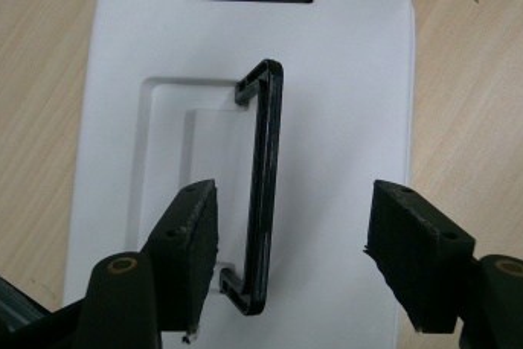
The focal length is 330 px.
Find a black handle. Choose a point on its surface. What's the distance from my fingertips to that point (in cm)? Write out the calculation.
Where the fingertips would meet: at (293, 205), depth ≈ 11.4 cm
Black handle: at (246, 291), depth ≈ 13.7 cm
Forward = object depth - fingertip depth = 13.7 - 11.4 = 2.3 cm
Right of the fingertips ≈ -1.8 cm
Down from the fingertips ≈ 3.8 cm
Distance = sqrt(forward^2 + right^2 + down^2) = sqrt(2.3^2 + (-1.8)^2 + 3.8^2) = 4.8 cm
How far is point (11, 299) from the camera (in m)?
0.912
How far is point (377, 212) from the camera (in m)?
0.101
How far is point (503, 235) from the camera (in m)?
0.185
